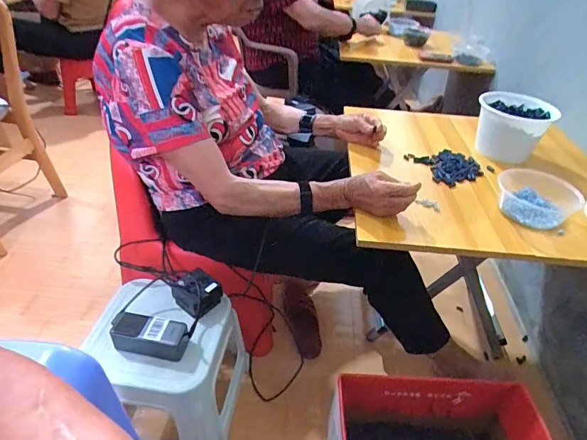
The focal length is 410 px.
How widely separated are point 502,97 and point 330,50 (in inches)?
37.06

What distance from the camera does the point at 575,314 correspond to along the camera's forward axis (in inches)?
41.64

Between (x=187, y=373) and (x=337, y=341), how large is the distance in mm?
526

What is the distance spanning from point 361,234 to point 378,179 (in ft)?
0.342

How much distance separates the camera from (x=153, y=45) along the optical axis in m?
0.762

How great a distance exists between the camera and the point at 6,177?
172.0cm

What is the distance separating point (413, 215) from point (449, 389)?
373 mm

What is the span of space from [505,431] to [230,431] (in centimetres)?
58.9

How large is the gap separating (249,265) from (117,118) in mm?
405

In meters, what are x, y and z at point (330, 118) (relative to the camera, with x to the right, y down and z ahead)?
(0.093, -0.254, 1.022)

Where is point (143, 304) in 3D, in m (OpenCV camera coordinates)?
(-0.328, 0.186, 0.900)

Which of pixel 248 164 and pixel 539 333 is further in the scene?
pixel 539 333

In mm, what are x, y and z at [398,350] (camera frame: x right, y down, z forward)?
(286, 358, 1120)

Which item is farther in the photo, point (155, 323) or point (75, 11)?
point (75, 11)

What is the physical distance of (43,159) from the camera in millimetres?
1686

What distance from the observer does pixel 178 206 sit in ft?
3.020

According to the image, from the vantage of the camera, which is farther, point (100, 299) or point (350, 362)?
point (100, 299)

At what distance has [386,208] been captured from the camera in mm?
735

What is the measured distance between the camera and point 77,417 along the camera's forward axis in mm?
232

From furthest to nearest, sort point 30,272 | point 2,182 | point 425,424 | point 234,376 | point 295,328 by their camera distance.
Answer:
point 2,182, point 30,272, point 295,328, point 234,376, point 425,424

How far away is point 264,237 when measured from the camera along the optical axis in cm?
87.3

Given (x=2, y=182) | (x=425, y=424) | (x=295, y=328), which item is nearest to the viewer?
(x=425, y=424)

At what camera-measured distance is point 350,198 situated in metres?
0.762
